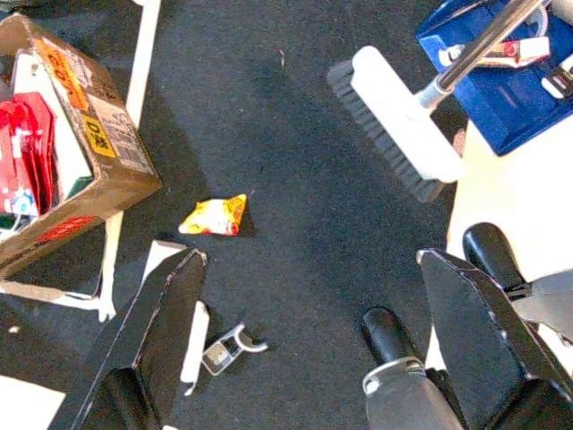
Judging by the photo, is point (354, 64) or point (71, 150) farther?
point (71, 150)

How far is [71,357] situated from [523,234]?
35.54 inches

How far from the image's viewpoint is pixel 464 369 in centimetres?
8.7

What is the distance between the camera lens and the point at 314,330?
66.2cm

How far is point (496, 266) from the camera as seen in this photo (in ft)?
1.967

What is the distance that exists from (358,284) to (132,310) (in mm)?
608

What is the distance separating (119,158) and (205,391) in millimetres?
461

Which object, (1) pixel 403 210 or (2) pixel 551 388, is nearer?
(2) pixel 551 388

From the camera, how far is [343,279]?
2.152 ft

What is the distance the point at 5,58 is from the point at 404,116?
26.17 inches

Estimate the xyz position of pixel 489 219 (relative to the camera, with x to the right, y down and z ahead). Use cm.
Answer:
(34.5, 1.4, 62.5)

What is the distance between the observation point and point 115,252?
730mm

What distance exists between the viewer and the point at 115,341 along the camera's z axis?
69mm

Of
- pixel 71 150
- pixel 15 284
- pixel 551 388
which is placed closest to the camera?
pixel 551 388

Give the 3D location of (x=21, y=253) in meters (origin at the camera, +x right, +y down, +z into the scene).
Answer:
(-0.498, 0.079, 0.669)

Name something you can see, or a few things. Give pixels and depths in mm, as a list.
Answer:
- yellow wrapper [215, 217]: 651 mm
- dark floor [296, 224]: 670 mm

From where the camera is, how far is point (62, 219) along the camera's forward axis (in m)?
0.604

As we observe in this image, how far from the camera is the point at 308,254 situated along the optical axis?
66.6cm
